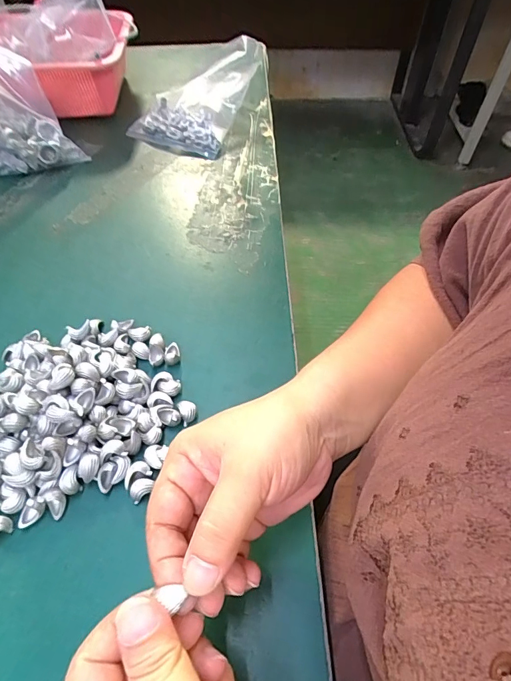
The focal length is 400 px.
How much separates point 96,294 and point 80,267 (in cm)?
4.6

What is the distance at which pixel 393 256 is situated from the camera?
1.460 meters

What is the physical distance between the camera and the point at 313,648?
0.729 ft

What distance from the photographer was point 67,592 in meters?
0.238

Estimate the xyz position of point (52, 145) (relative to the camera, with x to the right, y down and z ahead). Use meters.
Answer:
(-0.247, -0.237, 0.486)

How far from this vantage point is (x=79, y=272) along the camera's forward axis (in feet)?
1.302

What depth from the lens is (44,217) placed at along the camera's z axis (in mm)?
454

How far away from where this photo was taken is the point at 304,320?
1.277 metres

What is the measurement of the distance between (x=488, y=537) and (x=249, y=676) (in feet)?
0.520

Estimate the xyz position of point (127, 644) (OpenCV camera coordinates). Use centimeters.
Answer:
(-4.9, 11.7, 15.4)

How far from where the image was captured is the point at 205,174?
49.6 cm

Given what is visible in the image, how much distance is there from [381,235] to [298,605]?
4.811ft

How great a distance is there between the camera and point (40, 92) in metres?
0.491

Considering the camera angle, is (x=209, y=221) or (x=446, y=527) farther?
(x=209, y=221)

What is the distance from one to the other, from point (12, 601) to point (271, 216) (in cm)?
39.6

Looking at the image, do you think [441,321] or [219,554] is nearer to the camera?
[219,554]

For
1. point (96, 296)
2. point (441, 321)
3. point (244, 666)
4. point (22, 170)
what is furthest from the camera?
point (22, 170)

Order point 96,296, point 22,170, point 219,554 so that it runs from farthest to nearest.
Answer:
point 22,170 → point 96,296 → point 219,554

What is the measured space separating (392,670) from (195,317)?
27.7 centimetres

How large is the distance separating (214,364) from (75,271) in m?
0.183

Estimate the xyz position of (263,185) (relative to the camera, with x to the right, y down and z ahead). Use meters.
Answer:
(0.009, -0.185, 0.478)

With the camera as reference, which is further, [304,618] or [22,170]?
[22,170]

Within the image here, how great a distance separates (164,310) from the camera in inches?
14.41
